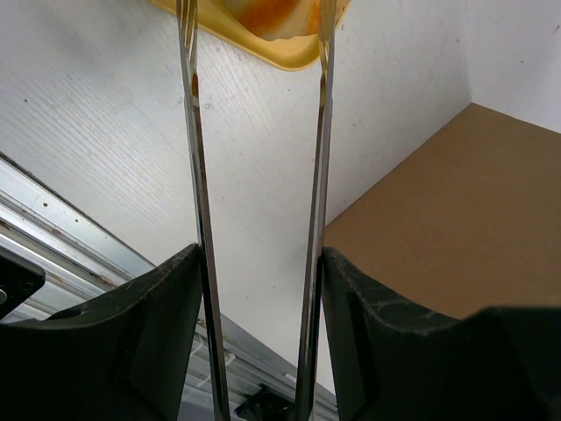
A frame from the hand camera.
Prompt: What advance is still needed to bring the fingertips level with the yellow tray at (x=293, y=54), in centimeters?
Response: 19.8 centimeters

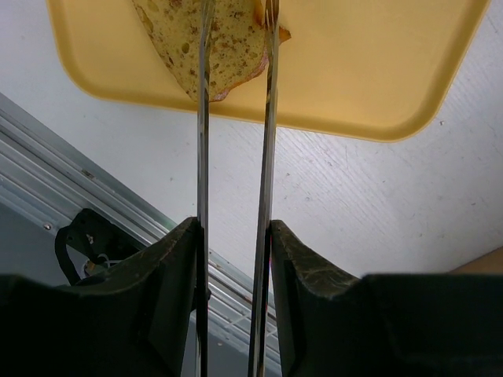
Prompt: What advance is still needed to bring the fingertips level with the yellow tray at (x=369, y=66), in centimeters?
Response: 14.3 centimeters

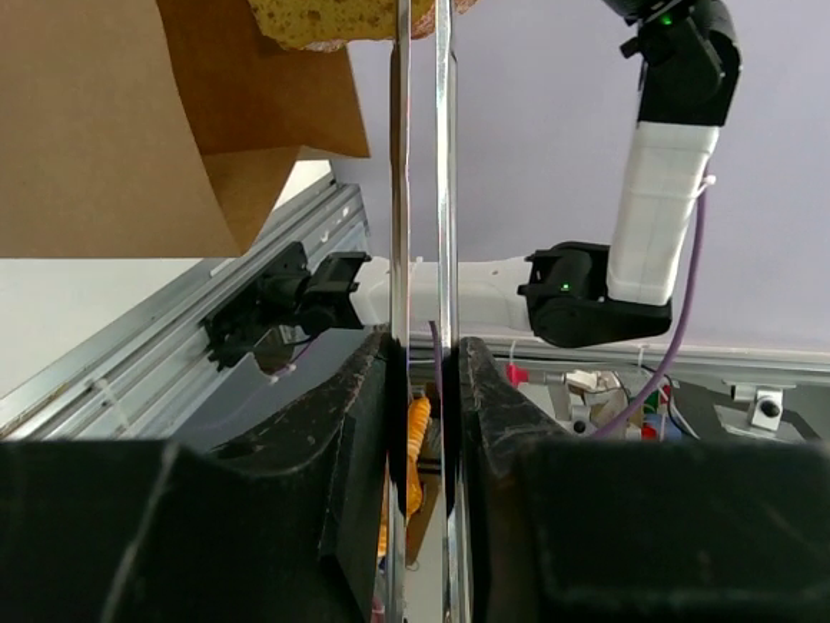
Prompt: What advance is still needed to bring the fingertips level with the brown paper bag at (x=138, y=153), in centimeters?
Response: 6.6 centimeters

